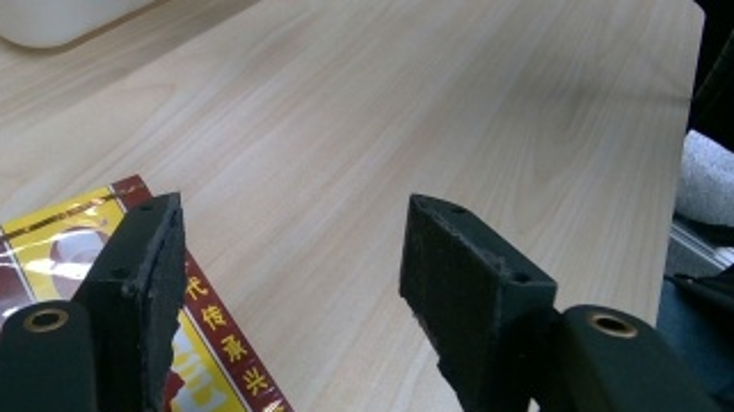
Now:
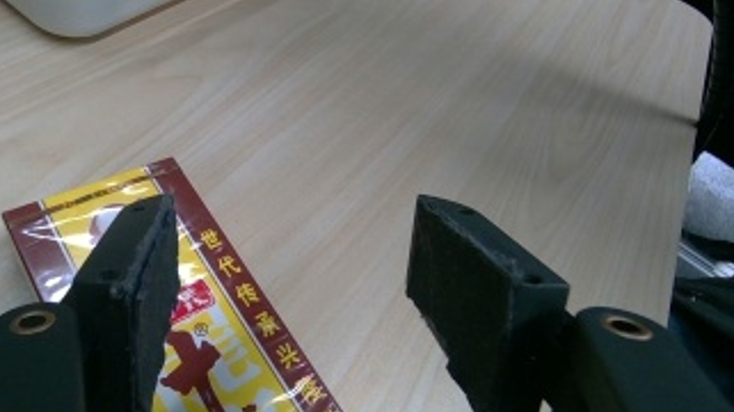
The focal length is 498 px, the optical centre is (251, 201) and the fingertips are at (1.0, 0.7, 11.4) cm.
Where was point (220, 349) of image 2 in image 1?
[184, 376]
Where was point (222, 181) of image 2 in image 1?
[193, 196]
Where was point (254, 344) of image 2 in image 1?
[220, 370]
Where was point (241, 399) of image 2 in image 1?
out of view
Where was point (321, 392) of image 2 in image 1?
out of view
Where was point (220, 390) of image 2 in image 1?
out of view
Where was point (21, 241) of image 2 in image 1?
out of view
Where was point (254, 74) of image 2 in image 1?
[230, 81]
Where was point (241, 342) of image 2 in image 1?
[206, 368]
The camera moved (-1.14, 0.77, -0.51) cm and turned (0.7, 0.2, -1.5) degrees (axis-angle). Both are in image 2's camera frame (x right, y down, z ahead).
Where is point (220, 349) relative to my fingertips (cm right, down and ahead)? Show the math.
Same point in image 1: (184, 376)
Lens distortion: small
Corrected for the turn = (184, 376) rotated by (-0.7, -0.2, 1.5) degrees = (177, 381)
Disparity in x = 177 - 220 = -43 px
Pixels from centre = 177 - 251 = -74 px
Depth = (focal length · move right - pixels from centre · move ahead) / disparity = (498 · (-1.14) - (-74) · (-0.51)) / (-43) = (-567.72 - 37.74) / (-43) = -605.46 / (-43) = 14.1 cm
Right of the camera = (x - centre x) · depth / focal length = (220 - 251) · 14.1 / 498 = -0.9 cm
Down from the camera = (y - centre y) · depth / focal length = (349 - 201) · 14.1 / 498 = 4.2 cm
Offset = (right, down, depth) - fingertips = (-0.9, 4.2, 14.1) - (1.0, 0.7, 11.4) = (-1.9, 3.5, 2.7) cm
Would closing now pinch that exact spot? no
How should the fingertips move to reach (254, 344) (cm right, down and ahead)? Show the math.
Same point in image 1: (220, 370)
Lens distortion: small
Corrected for the turn = (220, 370) rotated by (-0.7, -0.2, 1.5) degrees = (214, 376)
Disparity in x = 214 - 254 = -40 px
Pixels from centre = 214 - 251 = -37 px
Depth = (focal length · move right - pixels from centre · move ahead) / disparity = (498 · (-1.14) - (-37) · (-0.51)) / (-40) = (-567.72 - 18.87) / (-40) = -586.59 / (-40) = 14.7 cm
Right of the camera = (x - centre x) · depth / focal length = (254 - 251) · 14.7 / 498 = 0.1 cm
Down from the camera = (y - centre y) · depth / focal length = (344 - 201) · 14.7 / 498 = 4.2 cm
Offset = (right, down, depth) - fingertips = (0.1, 4.2, 14.7) - (1.0, 0.7, 11.4) = (-0.9, 3.5, 3.3) cm
Would closing now pinch that exact spot? no
